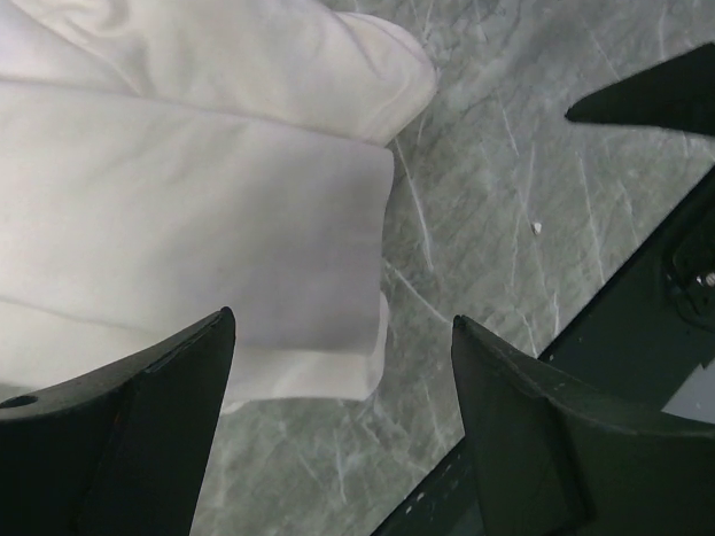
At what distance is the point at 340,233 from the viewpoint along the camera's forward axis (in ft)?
0.630

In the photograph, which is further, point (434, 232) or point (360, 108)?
point (434, 232)

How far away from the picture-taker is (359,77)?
7.79 inches

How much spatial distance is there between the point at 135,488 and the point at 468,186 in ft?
0.789

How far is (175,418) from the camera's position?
103mm

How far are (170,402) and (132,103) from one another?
0.118 metres

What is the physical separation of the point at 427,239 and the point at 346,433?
128 mm

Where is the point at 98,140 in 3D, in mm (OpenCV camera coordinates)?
(-92, -45, 159)

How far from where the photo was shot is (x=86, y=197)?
6.17 inches

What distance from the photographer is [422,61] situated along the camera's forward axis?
20.8cm

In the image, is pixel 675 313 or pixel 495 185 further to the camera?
pixel 675 313

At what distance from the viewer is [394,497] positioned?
0.946ft

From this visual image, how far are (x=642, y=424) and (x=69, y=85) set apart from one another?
0.635 ft

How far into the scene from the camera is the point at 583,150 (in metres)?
0.303

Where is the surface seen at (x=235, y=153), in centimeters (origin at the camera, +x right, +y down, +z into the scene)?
(-4.7, -4.4, 17.4)

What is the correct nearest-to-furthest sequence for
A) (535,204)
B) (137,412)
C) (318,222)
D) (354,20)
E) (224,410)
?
(137,412) < (318,222) < (354,20) < (224,410) < (535,204)

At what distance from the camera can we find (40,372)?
18.3 centimetres

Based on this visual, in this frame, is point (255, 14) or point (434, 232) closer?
point (255, 14)

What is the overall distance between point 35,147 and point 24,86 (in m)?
0.021

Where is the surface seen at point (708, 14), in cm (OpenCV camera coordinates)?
(25.6, -18.5, 32.4)

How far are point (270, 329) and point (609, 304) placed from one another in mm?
261

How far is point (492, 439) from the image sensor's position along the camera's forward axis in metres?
0.103

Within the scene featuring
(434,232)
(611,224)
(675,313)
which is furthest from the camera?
(675,313)
